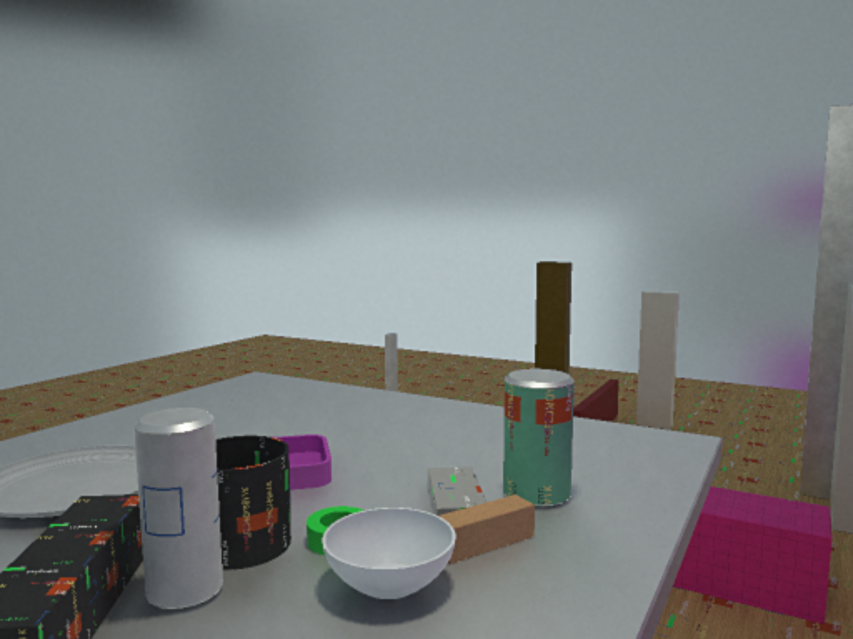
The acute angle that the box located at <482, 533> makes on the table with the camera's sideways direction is 32°.
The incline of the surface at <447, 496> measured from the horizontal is 0°.
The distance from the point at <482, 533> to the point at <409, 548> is 2.4 inches.
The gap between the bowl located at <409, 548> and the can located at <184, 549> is 2.9 inches.
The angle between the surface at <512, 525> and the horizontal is 90°.
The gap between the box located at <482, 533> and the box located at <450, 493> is 0.7 inches.
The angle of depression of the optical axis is 8°.
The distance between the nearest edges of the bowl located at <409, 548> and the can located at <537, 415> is 5.1 inches.
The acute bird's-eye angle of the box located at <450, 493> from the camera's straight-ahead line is 5°.
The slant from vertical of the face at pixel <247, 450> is 0°.
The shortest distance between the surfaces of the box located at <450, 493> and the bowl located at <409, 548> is 2.3 inches.
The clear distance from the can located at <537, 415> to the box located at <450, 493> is 1.0 inches.
